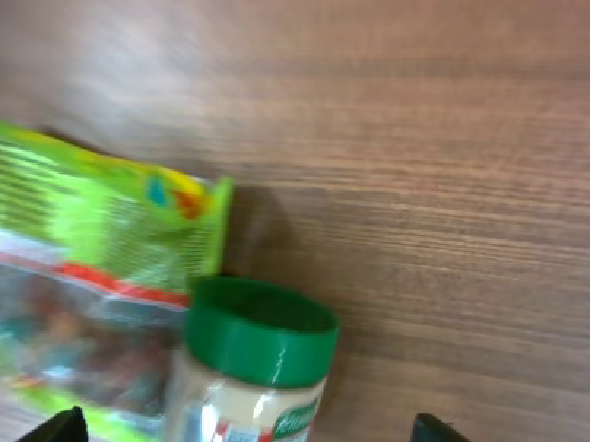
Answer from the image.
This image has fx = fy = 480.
> To bring the green lid horizontally closer to the green packet seen at column 97, row 238, is moving it rightward in the image the wrong way?
yes
> If your eyes travel down the frame, which of the green packet seen at column 97, row 238 or the green lid is the final one they meet?
the green lid
> If the wrist camera were rolled a full turn about its viewing axis before the shot, which side of the green lid would the green packet seen at column 97, row 238 appear on, left or right?
left
